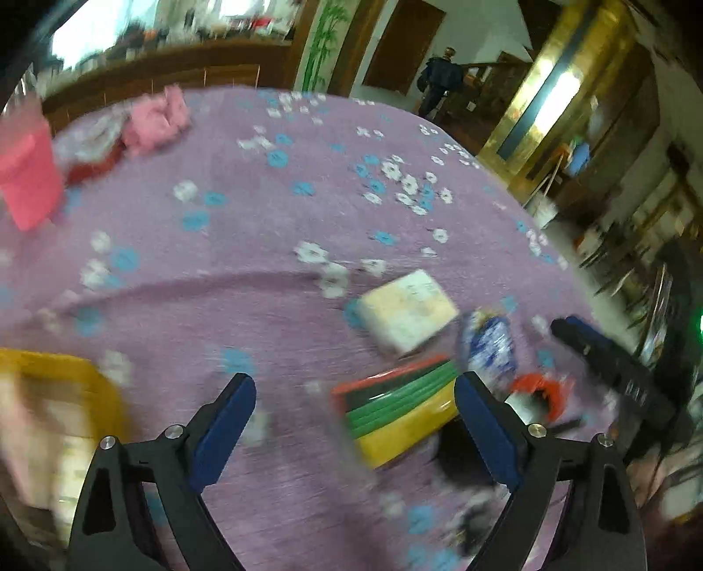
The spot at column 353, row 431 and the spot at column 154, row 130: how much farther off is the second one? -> ~0.074 m
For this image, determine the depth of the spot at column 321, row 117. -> ~0.352 m
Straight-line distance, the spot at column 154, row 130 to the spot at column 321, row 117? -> ~0.249 m
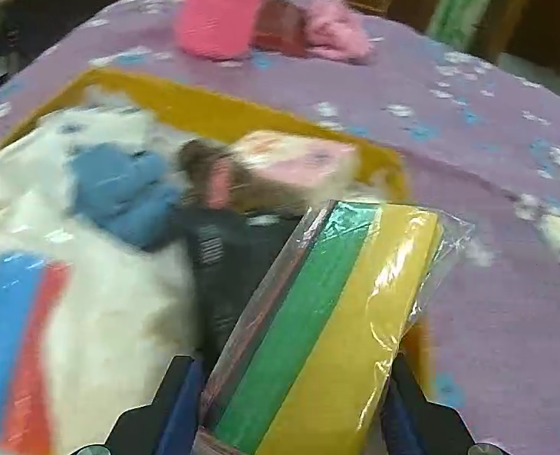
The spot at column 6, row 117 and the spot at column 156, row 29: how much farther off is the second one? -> ~0.179 m
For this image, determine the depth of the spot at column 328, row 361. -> ~0.111 m
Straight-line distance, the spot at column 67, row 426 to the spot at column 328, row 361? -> ~0.101 m
